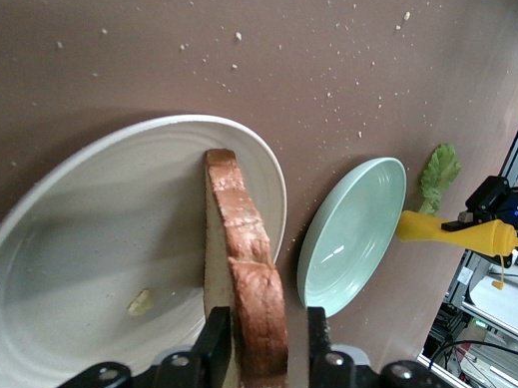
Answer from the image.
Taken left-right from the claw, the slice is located 0.9 centimeters to the left.
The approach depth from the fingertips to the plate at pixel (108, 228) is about 3.5 centimeters.
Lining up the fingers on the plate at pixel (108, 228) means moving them 8.4 centimeters to the left and 3.6 centimeters up.
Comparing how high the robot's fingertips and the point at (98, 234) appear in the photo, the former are lower.
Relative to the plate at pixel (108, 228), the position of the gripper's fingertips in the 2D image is lower.
